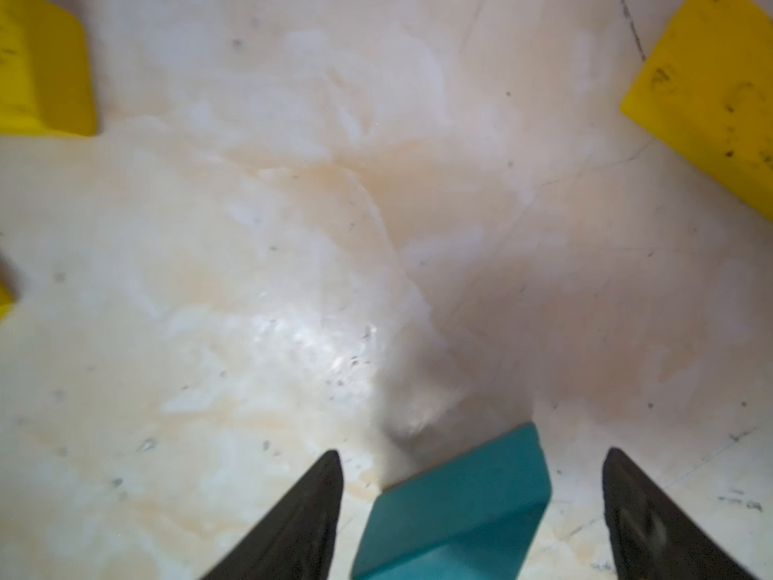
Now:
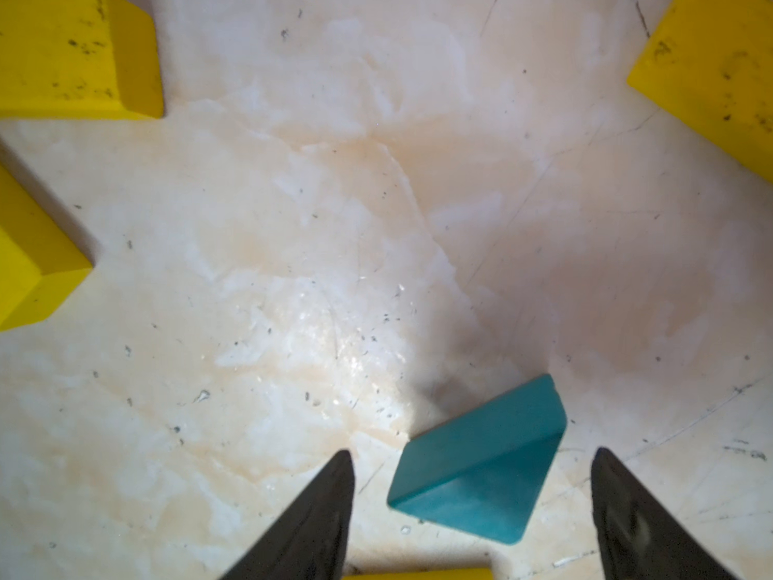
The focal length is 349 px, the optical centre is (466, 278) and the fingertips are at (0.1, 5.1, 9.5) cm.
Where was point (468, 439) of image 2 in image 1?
[444, 501]
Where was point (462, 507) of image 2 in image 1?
out of view
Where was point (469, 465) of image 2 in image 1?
[444, 536]
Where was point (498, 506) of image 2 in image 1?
out of view
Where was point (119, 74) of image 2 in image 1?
[37, 87]
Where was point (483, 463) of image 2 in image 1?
[459, 534]
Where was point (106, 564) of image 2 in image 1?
out of view
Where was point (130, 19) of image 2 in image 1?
[51, 23]
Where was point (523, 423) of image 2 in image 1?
[504, 486]
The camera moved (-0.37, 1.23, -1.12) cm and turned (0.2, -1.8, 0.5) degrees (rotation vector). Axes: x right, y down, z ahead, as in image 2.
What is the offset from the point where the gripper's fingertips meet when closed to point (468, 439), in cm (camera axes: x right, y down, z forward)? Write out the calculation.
Same point in image 1: (444, 501)
Lens distortion: small
Without the rotation = (444, 501) rotated by (-0.2, 1.8, -0.5) degrees = (457, 503)
Disparity in y = 503 - 439 = 64 px
Pixels from centre = 503 - 278 = 225 px
Depth = (focal length * move down - pixels from centre * move ahead) / disparity = (349 * 1.23 - 225 * (-1.12)) / 64 = (429.27 - (-252)) / 64 = 681.27 / 64 = 10.6 cm
Right of the camera ≈ 0.1 cm
Down from the camera ≈ 4.6 cm
From the fingertips = (right, down, depth) - fingertips = (0.1, 4.6, 10.6) - (0.1, 5.1, 9.5) = (0.0, -0.5, 1.1) cm
Would the fingertips close on that exact spot? maybe
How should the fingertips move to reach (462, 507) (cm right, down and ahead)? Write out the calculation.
Same point in image 1: out of view, so can't triangulate
Estimated depth ≈ 10.9 cm
Right of the camera ≈ -0.1 cm
Down from the camera ≈ 6.7 cm
From the fingertips = (right, down, depth) - fingertips = (-0.1, 6.7, 10.9) - (0.1, 5.1, 9.5) = (-0.2, 1.6, 1.4) cm
Would the fingertips close on that exact spot? no
